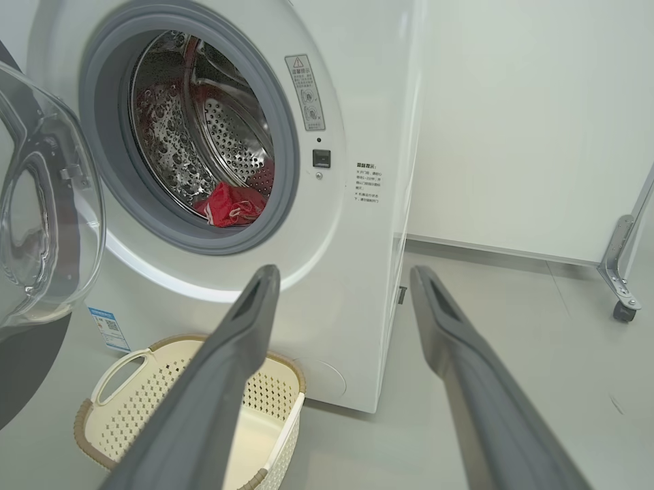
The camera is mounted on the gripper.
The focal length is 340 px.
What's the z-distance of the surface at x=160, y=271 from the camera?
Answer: 53.2cm
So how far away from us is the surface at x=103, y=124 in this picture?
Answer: 46.7cm
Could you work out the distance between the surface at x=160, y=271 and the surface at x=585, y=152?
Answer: 93.6cm
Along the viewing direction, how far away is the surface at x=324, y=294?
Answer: 44.6cm
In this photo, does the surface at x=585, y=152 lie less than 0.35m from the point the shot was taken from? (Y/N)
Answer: N
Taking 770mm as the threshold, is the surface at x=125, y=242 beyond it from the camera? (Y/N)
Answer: N
